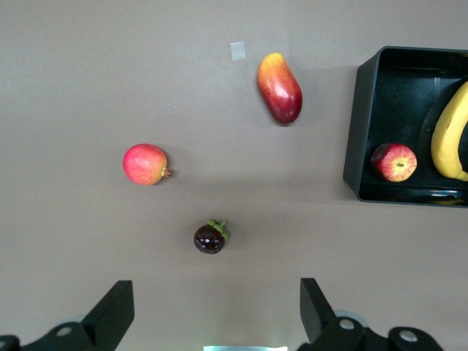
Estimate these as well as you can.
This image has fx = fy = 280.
If the image is covered over from the bottom upward, is the dark purple fruit at (x=210, y=237) hidden before the oblong red-yellow mango?
1. yes
2. no
=> 1
If a finger tracing straight across the picture must touch the pomegranate before the oblong red-yellow mango, does it start from the right or left?
1. right
2. left
=> 2
If the gripper shifted slightly right, as seen from its camera, would its distance to the pomegranate become smaller or larger?
1. larger
2. smaller
=> 1
